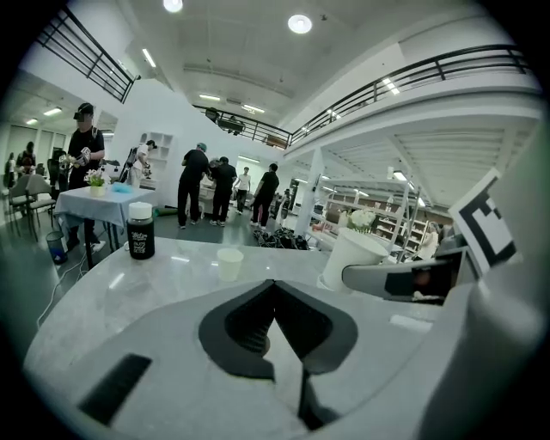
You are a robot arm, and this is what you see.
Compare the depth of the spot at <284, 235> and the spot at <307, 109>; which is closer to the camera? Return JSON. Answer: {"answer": "spot at <284, 235>"}
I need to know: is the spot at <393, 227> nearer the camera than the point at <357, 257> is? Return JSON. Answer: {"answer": false}
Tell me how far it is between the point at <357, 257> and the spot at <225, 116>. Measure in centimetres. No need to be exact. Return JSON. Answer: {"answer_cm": 618}
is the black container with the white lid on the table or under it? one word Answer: on
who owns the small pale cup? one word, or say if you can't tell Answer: unknown
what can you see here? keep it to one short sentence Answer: a black bottle with a white lid, a small pale cup, flowers, tables, several people, railings and black gripper jaws.
